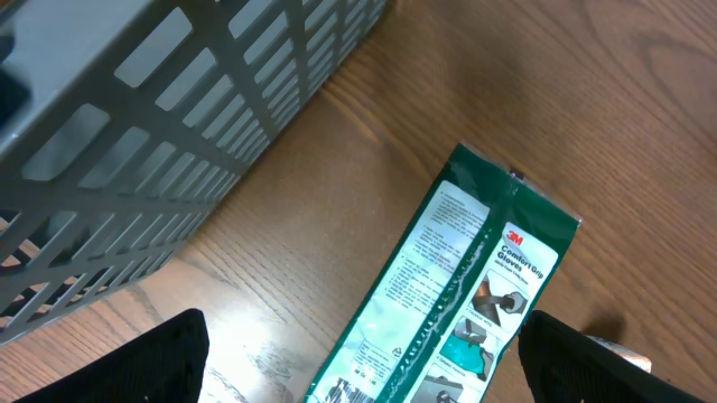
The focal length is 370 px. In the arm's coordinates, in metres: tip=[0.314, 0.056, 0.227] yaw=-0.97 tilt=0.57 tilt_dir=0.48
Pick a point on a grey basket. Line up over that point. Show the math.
Grey basket: pixel (130, 147)
Spot straight below the gripper: (338, 268)
Gap right in the image ≈ -0.079 m
Gap up in the image ≈ 0.055 m
Image right, in the arm's axes = (cos(yaw), sin(yaw)) = (cos(-0.97), sin(-0.97)) = (0.565, -0.825)
Image up, in the arm's axes = (-sin(yaw), cos(yaw)) = (0.825, 0.565)
Move = gap right × image right + gap up × image up = -0.079 × (0.565, -0.825) + 0.055 × (0.825, 0.565) = (0.001, 0.096) m
New position = tip + move = (0.314, 0.056) + (0.001, 0.096) = (0.315, 0.152) m
Distance to move = √(0.001² + 0.096²) = 0.096 m
Lined up already (within 0.02 m)? 0.096 ≥ 0.02, so no
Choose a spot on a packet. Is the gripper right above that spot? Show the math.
Packet: pixel (476, 256)
Spot straight below the gripper: (338, 268)
Gap right in the image ≈ 0.123 m
Gap up in the image ≈ 0.011 m
Image right, in the arm's axes = (cos(yaw), sin(yaw)) = (cos(-0.97), sin(-0.97)) = (0.565, -0.825)
Image up, in the arm's axes = (-sin(yaw), cos(yaw)) = (0.825, 0.565)
Move = gap right × image right + gap up × image up = 0.123 × (0.565, -0.825) + 0.011 × (0.825, 0.565) = (0.079, -0.095) m
New position = tip + move = (0.314, 0.056) + (0.079, -0.095) = (0.393, -0.039) m
Distance to move = √(0.079² + (-0.095)²) = 0.124 m
Lined up (within 0.02 m)? 0.124 ≥ 0.02, so no
